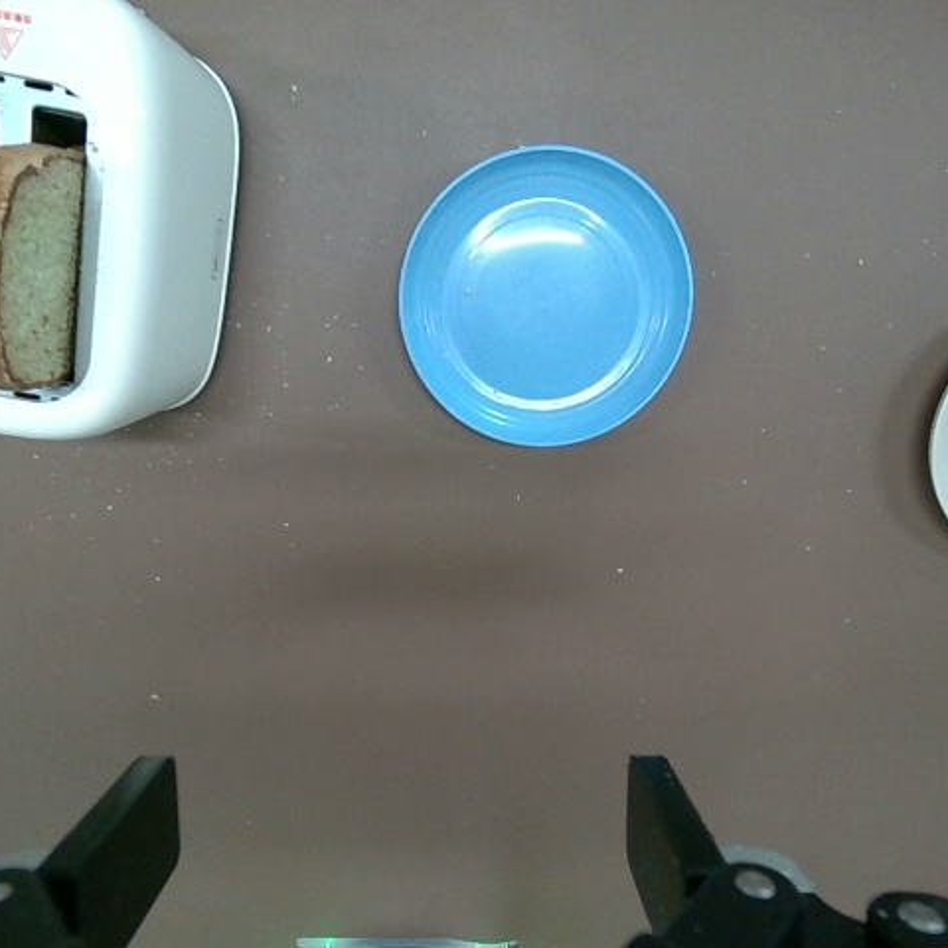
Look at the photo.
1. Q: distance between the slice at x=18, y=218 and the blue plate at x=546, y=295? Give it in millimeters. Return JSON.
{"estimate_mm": 327}
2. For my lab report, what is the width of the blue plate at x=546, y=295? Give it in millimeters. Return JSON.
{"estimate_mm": 198}
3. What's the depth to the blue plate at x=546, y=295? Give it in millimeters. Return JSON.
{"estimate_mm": 530}
